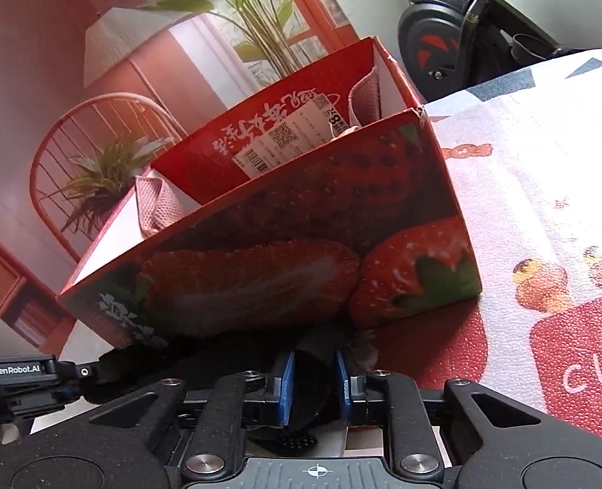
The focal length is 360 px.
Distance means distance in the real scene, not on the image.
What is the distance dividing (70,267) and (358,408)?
3.098 feet

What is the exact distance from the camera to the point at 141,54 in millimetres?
679

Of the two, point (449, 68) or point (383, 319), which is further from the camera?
point (449, 68)

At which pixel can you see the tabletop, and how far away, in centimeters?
(574, 184), 21.8 centimeters

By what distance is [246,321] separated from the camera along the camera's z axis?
0.793 ft

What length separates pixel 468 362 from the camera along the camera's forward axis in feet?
0.594

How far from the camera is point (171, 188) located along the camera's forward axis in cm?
43.4

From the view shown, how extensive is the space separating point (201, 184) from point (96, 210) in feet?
1.676

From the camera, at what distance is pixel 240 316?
23.9 cm

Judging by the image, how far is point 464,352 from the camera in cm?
18.7

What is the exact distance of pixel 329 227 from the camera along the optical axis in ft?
0.598

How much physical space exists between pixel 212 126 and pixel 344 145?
280mm

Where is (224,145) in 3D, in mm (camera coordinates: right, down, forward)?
(-87, -114, 402)

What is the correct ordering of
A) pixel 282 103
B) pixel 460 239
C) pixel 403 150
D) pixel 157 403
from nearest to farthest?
pixel 157 403
pixel 403 150
pixel 460 239
pixel 282 103

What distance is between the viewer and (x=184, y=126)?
792mm

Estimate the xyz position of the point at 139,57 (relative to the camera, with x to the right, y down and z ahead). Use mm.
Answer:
(-363, -425, 681)

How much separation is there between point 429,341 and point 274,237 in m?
0.112

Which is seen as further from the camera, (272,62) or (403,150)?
(272,62)
